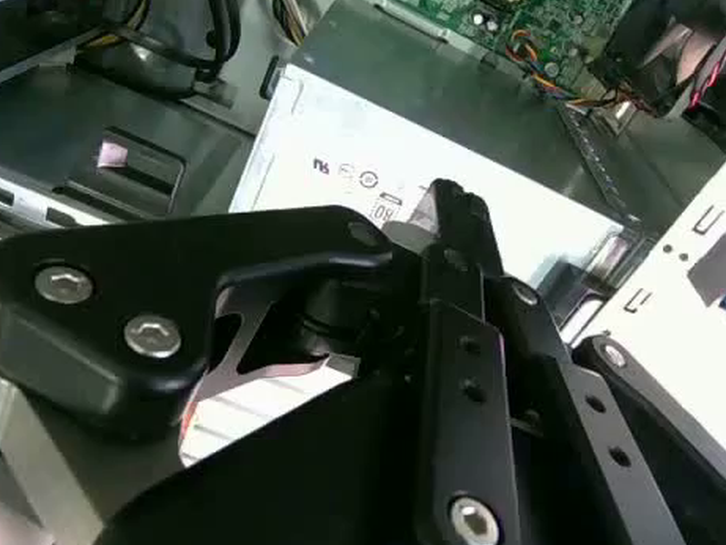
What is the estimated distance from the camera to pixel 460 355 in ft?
0.292

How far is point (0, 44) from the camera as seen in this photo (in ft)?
0.835

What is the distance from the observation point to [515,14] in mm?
312

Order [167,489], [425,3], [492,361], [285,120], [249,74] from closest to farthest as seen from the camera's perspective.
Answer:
1. [167,489]
2. [492,361]
3. [285,120]
4. [425,3]
5. [249,74]

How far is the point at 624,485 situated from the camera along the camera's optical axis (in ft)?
0.249

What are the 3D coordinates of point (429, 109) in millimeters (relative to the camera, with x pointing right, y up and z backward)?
(24, 60, -227)

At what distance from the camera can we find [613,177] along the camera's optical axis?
0.261m

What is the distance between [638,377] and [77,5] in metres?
0.302

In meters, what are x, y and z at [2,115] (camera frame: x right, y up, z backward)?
(-0.154, 0.067, -0.274)

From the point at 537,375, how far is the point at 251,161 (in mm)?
149

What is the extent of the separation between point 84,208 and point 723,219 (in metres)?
0.222

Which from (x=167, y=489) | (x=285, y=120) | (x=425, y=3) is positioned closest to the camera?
(x=167, y=489)

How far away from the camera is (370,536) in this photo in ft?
0.221

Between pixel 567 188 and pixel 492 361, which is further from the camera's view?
pixel 567 188

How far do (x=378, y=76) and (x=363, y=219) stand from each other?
5.02 inches

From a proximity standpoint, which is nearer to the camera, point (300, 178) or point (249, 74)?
point (300, 178)

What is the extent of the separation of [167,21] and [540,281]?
0.813ft

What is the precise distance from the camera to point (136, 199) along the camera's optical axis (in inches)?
9.20

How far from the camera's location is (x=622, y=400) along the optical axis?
0.108 meters

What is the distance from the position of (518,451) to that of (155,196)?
0.599 feet

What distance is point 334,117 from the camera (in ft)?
0.682

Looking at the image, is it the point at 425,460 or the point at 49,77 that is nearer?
the point at 425,460

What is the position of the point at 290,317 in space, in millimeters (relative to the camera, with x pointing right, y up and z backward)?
(-13, -8, -111)
